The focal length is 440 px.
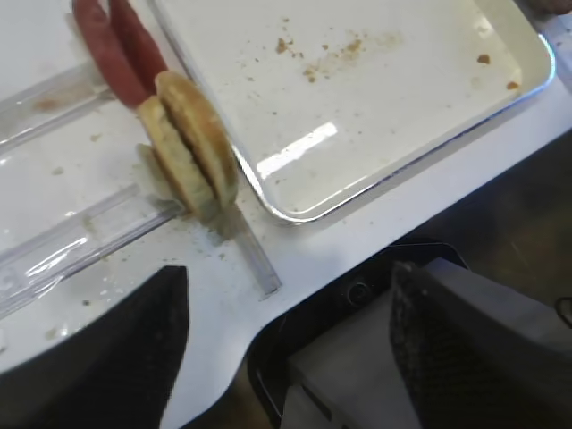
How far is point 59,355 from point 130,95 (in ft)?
0.769

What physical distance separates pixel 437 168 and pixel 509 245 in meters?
1.030

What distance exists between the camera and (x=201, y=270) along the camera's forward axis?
309 mm

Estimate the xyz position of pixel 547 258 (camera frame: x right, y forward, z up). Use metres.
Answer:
(0.725, 1.231, -0.181)

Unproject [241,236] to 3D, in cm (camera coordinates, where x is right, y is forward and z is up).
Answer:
(-3.3, 31.7, -3.1)

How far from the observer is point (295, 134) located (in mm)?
335

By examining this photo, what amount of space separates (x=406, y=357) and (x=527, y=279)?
4.235ft

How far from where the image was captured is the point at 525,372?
0.217ft

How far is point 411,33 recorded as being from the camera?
1.188 feet

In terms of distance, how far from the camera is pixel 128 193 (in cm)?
31.5

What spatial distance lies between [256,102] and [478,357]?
288mm

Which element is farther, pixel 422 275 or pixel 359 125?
pixel 359 125

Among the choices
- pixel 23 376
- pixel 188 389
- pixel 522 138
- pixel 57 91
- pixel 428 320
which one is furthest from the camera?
pixel 522 138

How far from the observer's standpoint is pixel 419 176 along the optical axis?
1.115 ft

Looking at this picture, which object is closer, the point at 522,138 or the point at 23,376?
the point at 23,376

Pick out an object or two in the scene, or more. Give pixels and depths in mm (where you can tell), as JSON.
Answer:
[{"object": "dark machine housing", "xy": [368, 356]}, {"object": "bun halves", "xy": [188, 143], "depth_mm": 248}]

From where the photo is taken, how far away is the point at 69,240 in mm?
305

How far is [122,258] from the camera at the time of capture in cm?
30.6
